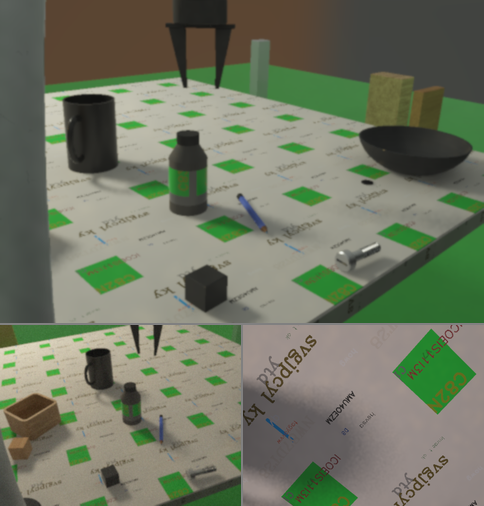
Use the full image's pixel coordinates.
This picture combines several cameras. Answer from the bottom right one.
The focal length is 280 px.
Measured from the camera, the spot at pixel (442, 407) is 248 mm away.
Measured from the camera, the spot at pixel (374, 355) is 245 mm away.
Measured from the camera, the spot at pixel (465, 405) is 246 mm away.
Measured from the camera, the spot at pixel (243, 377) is 256 mm away.
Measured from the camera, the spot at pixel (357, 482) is 266 mm away.
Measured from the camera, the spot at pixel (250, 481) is 273 mm away.
